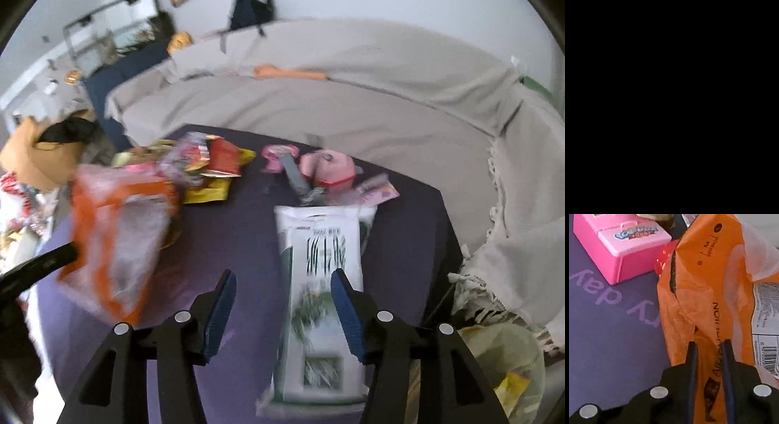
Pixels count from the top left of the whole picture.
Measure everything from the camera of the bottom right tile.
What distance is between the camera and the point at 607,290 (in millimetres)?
220

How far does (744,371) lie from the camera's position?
0.09 metres

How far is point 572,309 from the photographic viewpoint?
0.20 m

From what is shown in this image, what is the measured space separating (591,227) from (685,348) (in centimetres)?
16.3

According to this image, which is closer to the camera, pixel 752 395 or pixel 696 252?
pixel 752 395

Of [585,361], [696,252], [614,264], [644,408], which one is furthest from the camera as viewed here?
[614,264]

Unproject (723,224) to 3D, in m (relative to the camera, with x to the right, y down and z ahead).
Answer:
(0.028, -0.055, 0.121)

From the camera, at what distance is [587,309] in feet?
0.66

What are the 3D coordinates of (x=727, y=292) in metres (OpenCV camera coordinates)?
(0.031, -0.015, 0.130)

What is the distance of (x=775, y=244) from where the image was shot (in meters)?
0.47

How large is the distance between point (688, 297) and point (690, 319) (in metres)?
0.01

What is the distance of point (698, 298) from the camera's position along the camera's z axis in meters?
0.12

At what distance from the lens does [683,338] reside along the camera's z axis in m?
0.12

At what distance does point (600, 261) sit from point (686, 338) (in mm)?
146

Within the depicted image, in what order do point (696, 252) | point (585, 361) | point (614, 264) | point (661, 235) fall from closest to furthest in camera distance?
point (696, 252) → point (585, 361) → point (614, 264) → point (661, 235)

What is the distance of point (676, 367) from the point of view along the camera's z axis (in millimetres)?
98

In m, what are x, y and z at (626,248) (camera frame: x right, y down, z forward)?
(-0.045, -0.063, 0.199)

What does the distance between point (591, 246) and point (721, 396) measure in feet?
0.64

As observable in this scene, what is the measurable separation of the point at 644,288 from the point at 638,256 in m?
0.04

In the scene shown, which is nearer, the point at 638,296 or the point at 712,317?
the point at 712,317

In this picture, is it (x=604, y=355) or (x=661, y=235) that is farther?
(x=661, y=235)

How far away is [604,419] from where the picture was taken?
7.5 centimetres

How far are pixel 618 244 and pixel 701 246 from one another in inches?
4.17
